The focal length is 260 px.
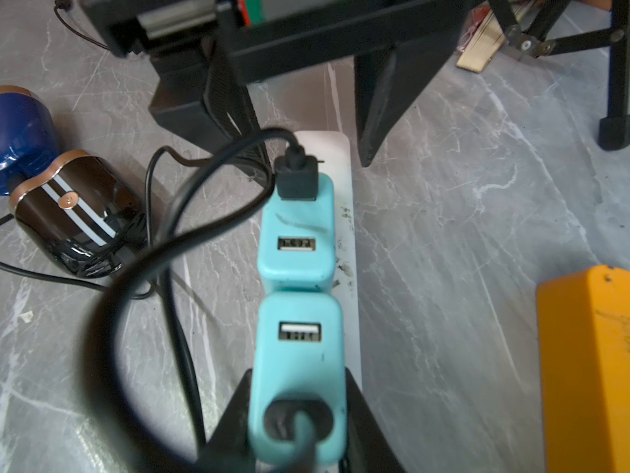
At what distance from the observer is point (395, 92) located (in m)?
0.091

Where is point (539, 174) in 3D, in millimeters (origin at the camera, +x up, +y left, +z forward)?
(40, -153, 193)

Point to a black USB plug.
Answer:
(297,180)

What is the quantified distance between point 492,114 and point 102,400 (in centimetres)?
26.9

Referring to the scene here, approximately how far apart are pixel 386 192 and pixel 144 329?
16.6cm

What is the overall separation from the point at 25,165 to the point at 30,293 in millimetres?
78

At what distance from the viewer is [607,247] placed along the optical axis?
172 mm

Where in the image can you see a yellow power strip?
[614,369]

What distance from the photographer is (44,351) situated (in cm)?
13.4

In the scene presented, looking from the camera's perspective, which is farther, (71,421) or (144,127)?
(144,127)

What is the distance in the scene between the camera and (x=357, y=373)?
117 mm

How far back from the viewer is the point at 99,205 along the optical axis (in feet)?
0.443

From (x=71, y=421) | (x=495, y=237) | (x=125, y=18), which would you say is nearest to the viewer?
(x=125, y=18)

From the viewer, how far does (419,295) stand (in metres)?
0.155

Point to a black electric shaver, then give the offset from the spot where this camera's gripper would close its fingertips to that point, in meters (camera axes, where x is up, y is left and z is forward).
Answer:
[74, 212], offset (0.061, 0.122, 0.036)

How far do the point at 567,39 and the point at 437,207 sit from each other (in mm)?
154

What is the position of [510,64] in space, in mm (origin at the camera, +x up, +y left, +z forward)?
(139, -168, 239)

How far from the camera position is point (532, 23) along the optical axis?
8.48 inches

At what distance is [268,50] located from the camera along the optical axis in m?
0.070

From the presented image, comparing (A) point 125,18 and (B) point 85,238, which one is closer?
(A) point 125,18
